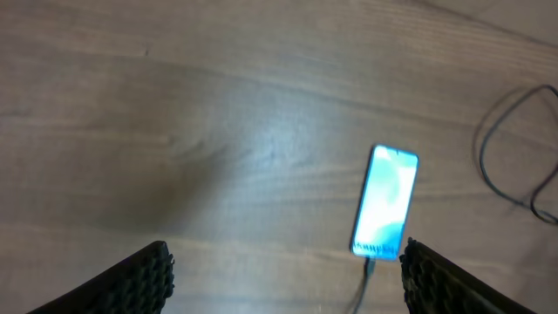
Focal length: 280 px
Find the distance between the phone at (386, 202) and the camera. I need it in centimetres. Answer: about 40.4 centimetres
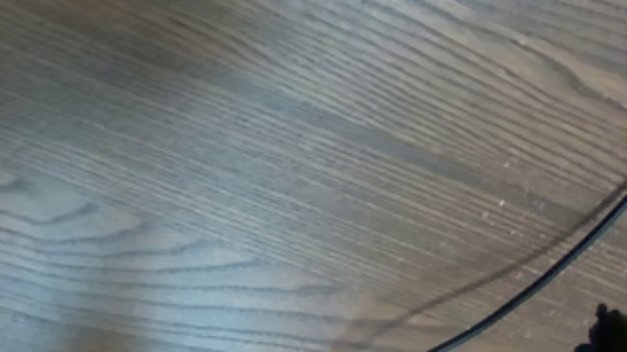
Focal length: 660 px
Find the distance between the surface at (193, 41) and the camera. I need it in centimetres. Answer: about 30.9 centimetres
